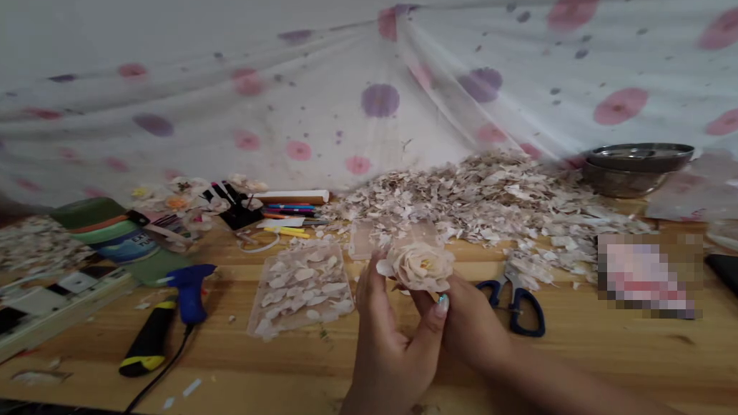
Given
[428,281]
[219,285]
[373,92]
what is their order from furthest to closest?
[373,92], [219,285], [428,281]

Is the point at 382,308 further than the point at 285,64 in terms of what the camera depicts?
No

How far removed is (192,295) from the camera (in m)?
0.37

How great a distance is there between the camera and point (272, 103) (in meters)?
0.55

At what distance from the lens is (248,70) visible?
0.50 metres

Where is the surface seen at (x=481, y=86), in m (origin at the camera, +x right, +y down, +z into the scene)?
(0.247, -0.352, 0.471)

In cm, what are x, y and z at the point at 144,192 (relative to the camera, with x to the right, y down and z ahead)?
(-40.2, -3.6, 41.5)

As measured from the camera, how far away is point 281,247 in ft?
1.71

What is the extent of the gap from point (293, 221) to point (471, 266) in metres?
0.45

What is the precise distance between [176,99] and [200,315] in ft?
2.17

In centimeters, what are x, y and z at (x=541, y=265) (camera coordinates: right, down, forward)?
(27.9, 12.3, 35.7)

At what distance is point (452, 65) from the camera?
0.45 m

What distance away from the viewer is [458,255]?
1.343 ft

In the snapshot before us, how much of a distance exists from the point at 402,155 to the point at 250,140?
0.43 metres

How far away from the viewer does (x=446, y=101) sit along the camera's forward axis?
500 mm

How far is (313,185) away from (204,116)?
0.36m

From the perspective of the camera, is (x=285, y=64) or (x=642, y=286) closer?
(x=642, y=286)

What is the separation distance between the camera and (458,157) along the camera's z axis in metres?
0.59

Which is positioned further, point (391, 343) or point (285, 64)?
point (285, 64)

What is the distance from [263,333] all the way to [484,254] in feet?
1.26

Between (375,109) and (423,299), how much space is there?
539 mm

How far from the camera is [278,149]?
64.6 cm

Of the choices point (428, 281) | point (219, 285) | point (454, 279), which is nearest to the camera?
point (428, 281)
